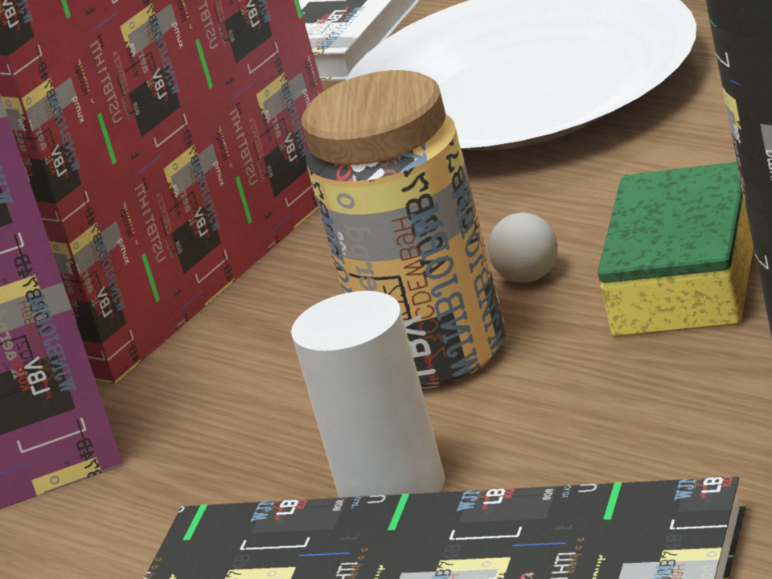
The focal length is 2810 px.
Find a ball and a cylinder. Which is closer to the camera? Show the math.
Ball: at (523, 248), depth ≈ 123.6 cm
Cylinder: at (367, 396), depth ≈ 108.9 cm
Depths: 108.9 < 123.6
Answer: cylinder
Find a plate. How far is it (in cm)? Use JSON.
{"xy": [538, 62], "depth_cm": 144.6}
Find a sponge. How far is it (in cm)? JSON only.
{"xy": [676, 251], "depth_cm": 118.0}
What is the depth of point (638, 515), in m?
1.05
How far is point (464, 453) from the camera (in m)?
1.14
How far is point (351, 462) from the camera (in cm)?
110.6
